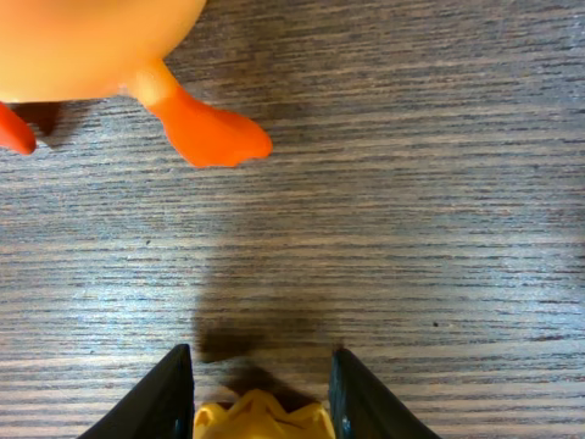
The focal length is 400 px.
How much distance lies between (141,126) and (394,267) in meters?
0.062

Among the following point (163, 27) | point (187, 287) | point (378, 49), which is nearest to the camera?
point (163, 27)

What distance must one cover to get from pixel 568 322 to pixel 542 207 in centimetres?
2.9

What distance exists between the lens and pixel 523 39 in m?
0.071

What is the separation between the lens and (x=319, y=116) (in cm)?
7.8

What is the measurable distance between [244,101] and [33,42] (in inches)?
1.60

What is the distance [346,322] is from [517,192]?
0.149 ft

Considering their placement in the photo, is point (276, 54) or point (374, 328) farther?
point (374, 328)

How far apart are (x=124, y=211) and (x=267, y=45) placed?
47 millimetres

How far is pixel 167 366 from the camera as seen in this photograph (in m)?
0.077

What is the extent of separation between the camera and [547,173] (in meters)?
0.079

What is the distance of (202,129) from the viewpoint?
2.40 inches

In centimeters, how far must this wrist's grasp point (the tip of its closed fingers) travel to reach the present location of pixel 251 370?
0.9

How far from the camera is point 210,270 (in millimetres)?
91

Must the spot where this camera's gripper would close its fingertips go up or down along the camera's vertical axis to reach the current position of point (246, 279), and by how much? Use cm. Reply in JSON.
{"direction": "up", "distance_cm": 2.1}

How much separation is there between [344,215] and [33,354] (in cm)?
9.3

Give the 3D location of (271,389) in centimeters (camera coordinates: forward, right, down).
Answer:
(10.3, -0.6, 4.4)

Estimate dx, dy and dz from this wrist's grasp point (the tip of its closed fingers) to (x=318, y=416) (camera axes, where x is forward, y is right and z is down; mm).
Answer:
(3, 12, 14)

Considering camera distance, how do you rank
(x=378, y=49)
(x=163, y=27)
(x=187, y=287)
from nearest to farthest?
(x=163, y=27), (x=378, y=49), (x=187, y=287)

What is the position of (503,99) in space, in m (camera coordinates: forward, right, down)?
(0.075, 0.039, -0.022)

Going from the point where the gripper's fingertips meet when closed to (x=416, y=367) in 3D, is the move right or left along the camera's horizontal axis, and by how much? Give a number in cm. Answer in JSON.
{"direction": "right", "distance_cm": 3.6}

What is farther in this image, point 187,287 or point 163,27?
point 187,287

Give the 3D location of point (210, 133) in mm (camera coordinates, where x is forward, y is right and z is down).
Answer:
(62, -13, -14)

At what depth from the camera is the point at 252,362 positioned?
0.100 metres

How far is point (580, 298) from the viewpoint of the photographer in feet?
0.289

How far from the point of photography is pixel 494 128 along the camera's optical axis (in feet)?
0.252

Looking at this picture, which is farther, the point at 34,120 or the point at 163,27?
the point at 34,120
